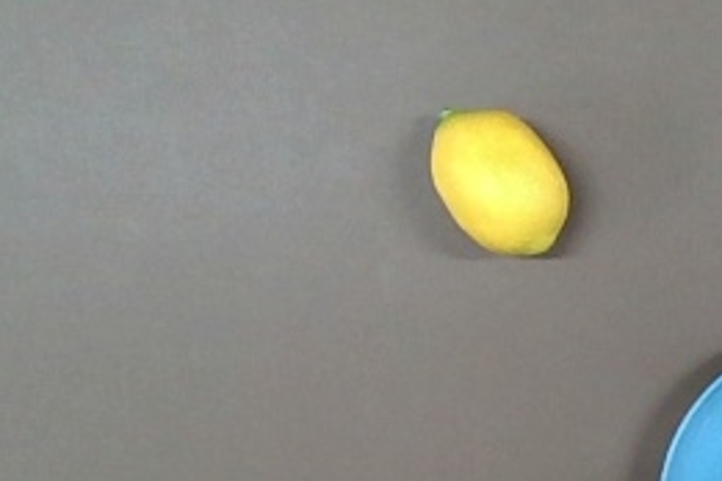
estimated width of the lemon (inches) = 2.7
